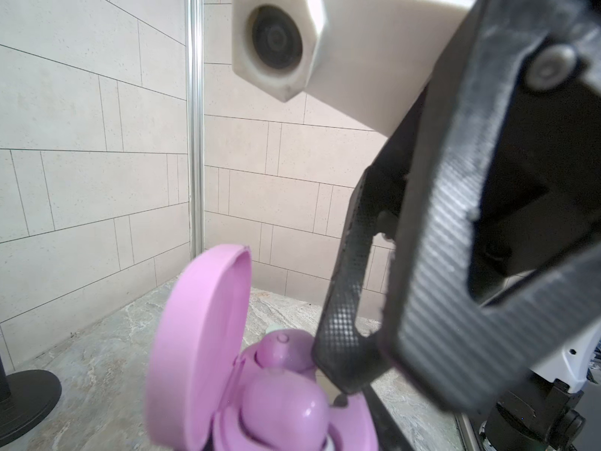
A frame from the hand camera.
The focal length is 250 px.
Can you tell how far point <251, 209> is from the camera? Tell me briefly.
The distance between the lens and point <251, 209> is 0.76 meters.
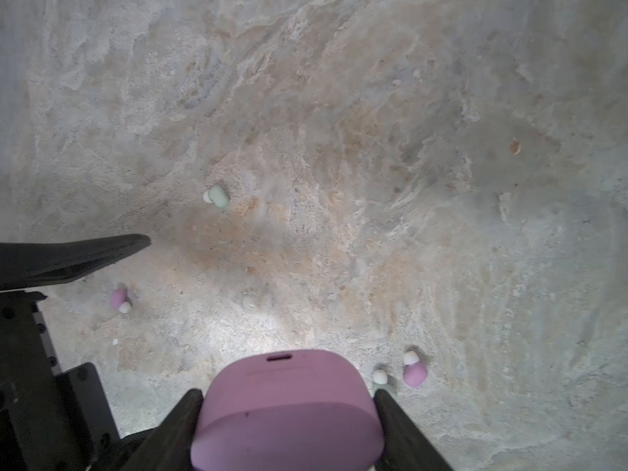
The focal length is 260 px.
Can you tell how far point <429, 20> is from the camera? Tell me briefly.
The distance between the lens and point <429, 20> is 0.24 meters.
